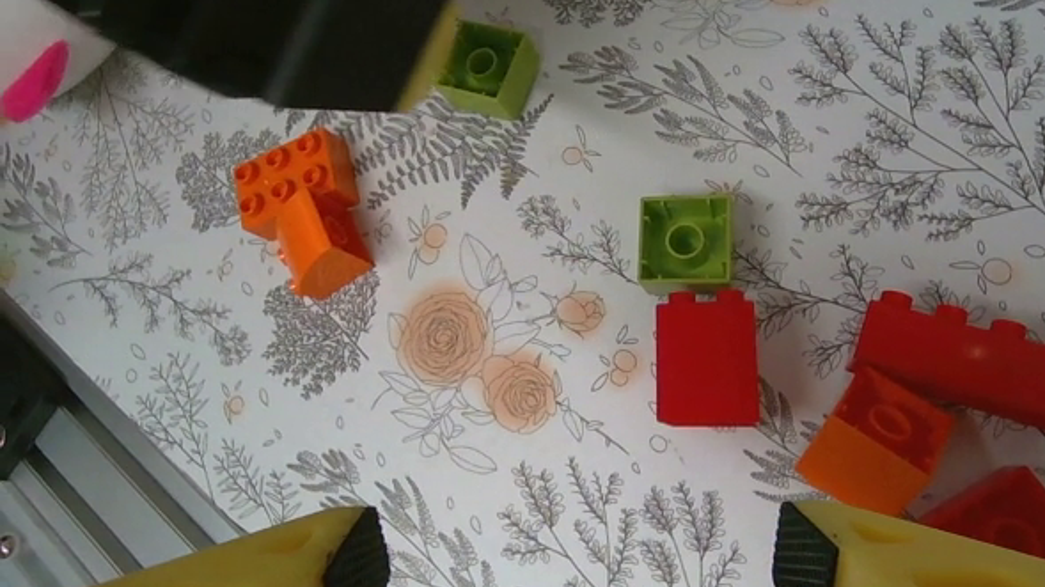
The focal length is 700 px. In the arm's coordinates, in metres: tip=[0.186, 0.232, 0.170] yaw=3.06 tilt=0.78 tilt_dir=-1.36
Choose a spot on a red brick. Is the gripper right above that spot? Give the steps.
Red brick: at (705, 357)
Going straight down, the gripper lands at: (703, 505)
Error right in the picture ≈ 0.006 m
Error up in the picture ≈ 0.045 m
Picture right, in the arm's axes = (cos(yaw), sin(yaw)) = (cos(3.06), sin(3.06)) = (-0.997, 0.082)
Picture up, in the arm's axes = (-sin(yaw), cos(yaw)) = (-0.082, -0.997)
Move = error right × picture right + error up × picture up = 0.006 × (-0.997, 0.082) + 0.045 × (-0.082, -0.997) = (-0.010, -0.044) m
New position = tip + move = (0.186, 0.232) + (-0.010, -0.044) = (0.176, 0.188) m
Length of the move = √((-0.010)² + (-0.044)²) = 0.045 m
Lined up (within 0.02 m)? 0.045 ≥ 0.02, so no
